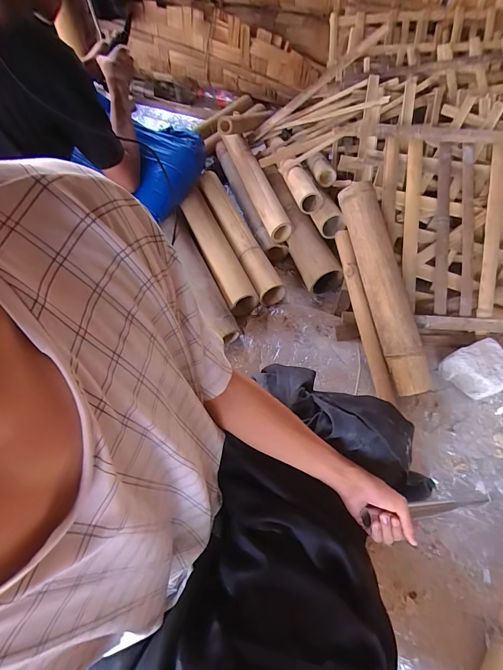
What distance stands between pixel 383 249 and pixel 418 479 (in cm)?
51.6

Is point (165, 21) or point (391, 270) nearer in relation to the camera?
point (391, 270)

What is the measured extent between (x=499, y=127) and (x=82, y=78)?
39.77 inches

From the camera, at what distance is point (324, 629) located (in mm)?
461

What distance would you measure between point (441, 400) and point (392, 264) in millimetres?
344

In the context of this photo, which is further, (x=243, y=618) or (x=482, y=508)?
(x=482, y=508)

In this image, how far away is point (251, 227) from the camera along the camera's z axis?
39.60 inches

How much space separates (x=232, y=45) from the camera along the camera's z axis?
119.9 cm

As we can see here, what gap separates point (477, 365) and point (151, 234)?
0.781 metres

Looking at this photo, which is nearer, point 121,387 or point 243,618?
point 121,387

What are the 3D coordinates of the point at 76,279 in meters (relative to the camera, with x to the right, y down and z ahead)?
(-0.115, -0.036, 0.222)

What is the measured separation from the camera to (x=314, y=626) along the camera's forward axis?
463mm

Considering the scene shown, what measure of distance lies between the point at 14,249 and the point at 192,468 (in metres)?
0.261

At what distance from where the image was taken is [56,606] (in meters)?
0.215

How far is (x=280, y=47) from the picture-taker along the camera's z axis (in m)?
1.136

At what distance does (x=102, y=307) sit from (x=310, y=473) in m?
0.444

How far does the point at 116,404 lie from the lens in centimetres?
23.6

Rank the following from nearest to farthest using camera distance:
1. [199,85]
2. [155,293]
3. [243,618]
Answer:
[155,293] → [243,618] → [199,85]

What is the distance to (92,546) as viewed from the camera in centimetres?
22.3

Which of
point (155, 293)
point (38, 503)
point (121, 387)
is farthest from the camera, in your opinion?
point (155, 293)

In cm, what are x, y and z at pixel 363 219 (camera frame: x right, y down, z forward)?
(28.2, -29.0, 84.7)

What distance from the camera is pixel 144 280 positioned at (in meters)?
0.264

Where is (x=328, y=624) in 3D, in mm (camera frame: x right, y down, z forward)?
(105, 399, 464)
